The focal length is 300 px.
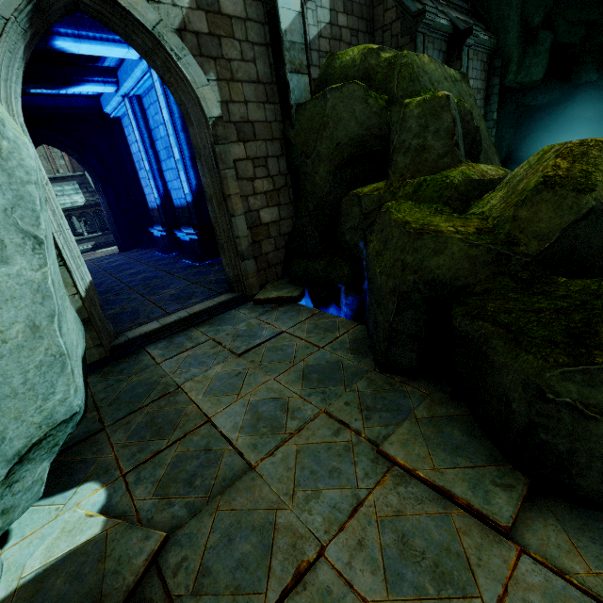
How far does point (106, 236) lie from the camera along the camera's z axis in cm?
2528

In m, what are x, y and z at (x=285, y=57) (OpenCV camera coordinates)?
(-0.32, -4.73, 5.84)

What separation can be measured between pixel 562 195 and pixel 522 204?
30cm

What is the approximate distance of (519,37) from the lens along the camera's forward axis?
1234 centimetres

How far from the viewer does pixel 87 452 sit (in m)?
3.31

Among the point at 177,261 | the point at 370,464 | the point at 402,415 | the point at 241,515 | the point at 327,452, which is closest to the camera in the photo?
the point at 241,515

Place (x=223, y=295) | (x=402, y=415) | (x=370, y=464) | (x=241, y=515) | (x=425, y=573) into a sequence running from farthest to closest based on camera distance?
(x=223, y=295), (x=402, y=415), (x=370, y=464), (x=241, y=515), (x=425, y=573)

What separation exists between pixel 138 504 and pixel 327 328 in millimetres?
3341

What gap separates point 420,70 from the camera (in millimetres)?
5531

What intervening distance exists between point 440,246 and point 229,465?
121 inches

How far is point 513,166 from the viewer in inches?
761

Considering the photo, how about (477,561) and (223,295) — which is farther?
(223,295)

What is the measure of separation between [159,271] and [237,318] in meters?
5.27

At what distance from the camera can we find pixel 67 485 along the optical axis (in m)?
2.95

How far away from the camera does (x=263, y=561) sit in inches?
82.7

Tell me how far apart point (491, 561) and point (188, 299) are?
6.50m

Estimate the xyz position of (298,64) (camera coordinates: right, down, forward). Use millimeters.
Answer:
(-67, -4795, 6102)

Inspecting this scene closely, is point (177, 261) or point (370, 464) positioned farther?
point (177, 261)

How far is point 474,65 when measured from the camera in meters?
12.2

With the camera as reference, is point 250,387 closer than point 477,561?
No

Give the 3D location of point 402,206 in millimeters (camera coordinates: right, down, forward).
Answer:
(1365, -1276, 4062)

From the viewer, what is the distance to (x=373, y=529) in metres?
2.20

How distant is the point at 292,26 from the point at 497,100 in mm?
12358
